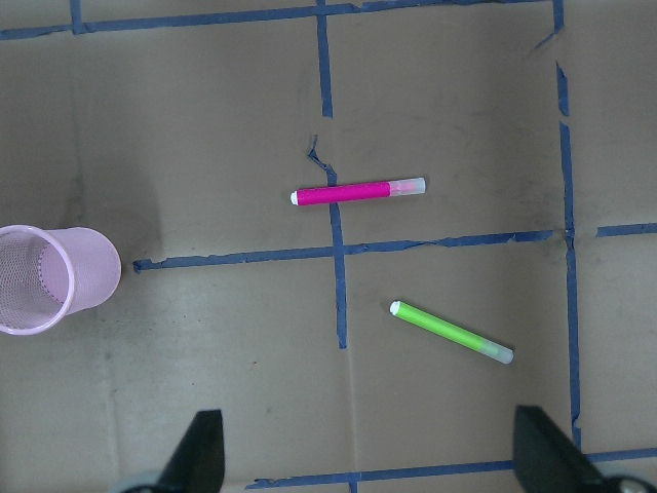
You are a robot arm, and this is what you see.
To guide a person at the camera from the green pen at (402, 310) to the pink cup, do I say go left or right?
Left.
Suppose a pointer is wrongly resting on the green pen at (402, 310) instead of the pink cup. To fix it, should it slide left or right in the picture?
Left.
